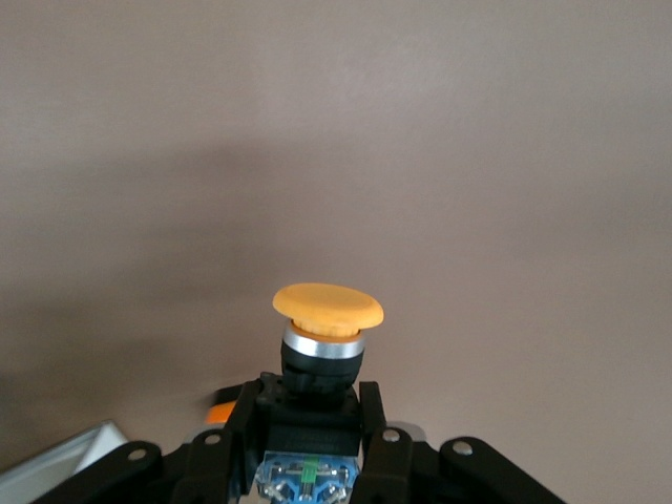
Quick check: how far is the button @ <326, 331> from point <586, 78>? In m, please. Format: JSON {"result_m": 0.419}
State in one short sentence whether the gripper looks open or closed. The gripper looks closed around the object between its black fingers.
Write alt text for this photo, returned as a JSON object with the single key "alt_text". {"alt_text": "A yellow mushroom-shaped push button with a silver collar and a clear blue base between black gripper fingers, against a plain beige-grey background."}
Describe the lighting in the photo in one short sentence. The lighting is soft and somewhat dim, with a blurry shadow on the left side of the background.
